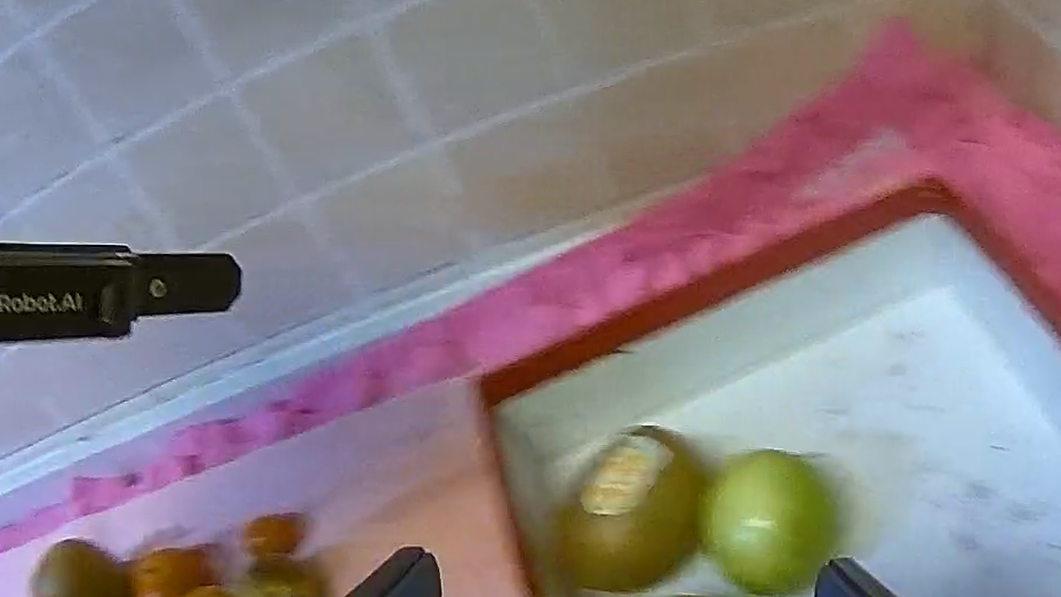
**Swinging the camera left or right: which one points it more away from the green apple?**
Left.

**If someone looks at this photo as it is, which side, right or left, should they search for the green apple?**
Right.

